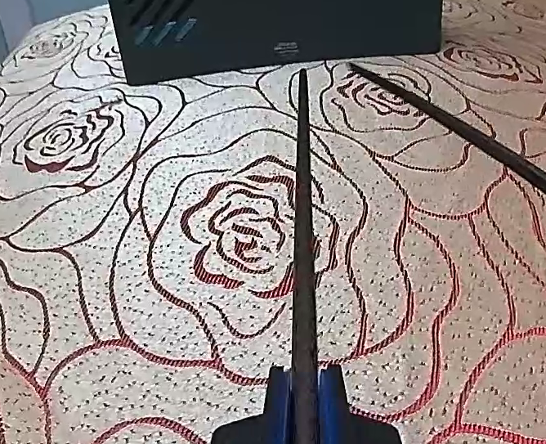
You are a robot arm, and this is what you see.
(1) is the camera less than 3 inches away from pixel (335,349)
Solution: No.
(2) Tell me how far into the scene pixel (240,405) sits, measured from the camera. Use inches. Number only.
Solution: 5.0
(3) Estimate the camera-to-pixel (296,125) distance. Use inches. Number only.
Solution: 9.6
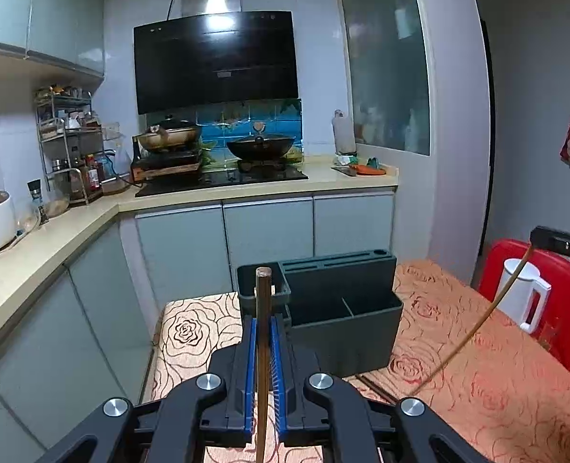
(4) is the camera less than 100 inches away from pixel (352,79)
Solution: Yes.
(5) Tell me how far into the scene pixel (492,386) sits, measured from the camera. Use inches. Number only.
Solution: 12.4
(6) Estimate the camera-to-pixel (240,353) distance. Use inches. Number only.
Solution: 3.7
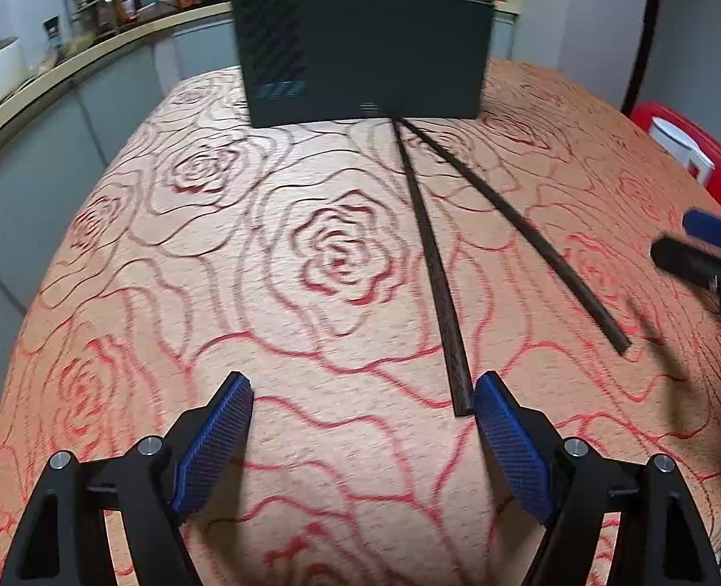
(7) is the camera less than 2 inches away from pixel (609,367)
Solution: No.
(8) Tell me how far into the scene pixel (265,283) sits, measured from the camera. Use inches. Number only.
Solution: 6.1
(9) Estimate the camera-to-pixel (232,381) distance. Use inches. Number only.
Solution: 4.3
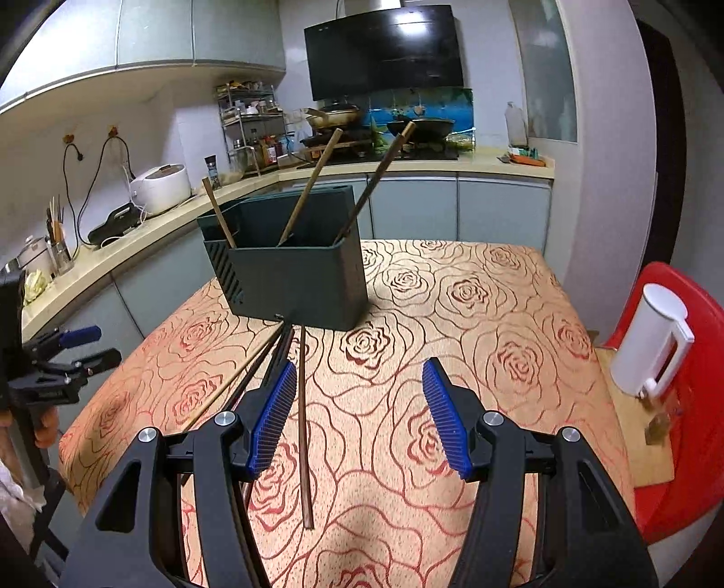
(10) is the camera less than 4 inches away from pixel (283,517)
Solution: No.
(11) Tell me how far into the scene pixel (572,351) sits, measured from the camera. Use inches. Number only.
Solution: 9.9
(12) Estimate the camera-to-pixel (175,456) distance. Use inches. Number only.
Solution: 2.4
